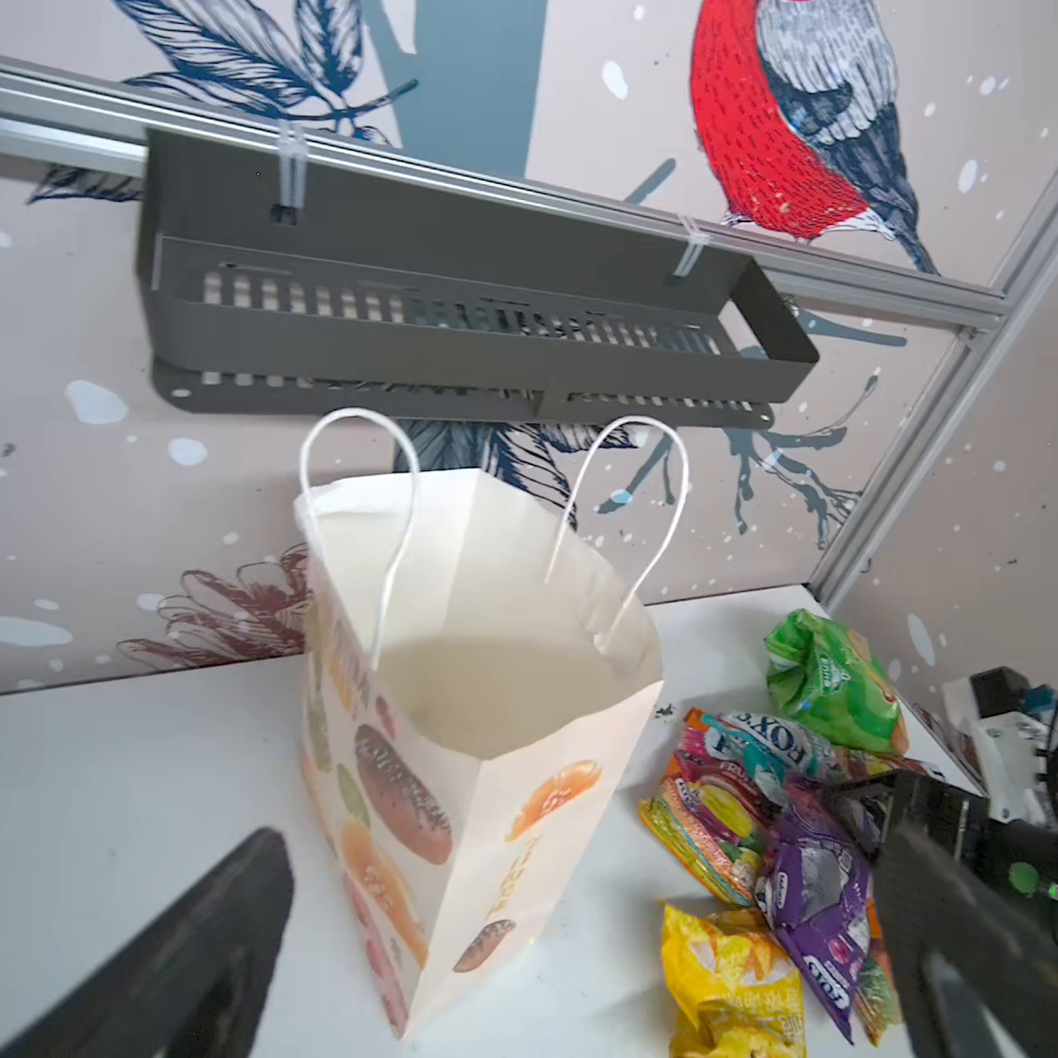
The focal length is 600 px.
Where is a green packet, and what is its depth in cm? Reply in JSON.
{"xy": [828, 684], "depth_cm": 60.7}
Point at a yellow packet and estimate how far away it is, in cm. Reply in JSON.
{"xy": [734, 983], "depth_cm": 42.6}
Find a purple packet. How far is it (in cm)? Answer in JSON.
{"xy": [810, 891], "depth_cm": 45.3}
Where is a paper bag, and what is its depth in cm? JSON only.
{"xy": [462, 850], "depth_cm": 27.7}
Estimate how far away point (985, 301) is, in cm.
65.5
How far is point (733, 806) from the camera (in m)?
0.537
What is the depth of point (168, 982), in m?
0.068
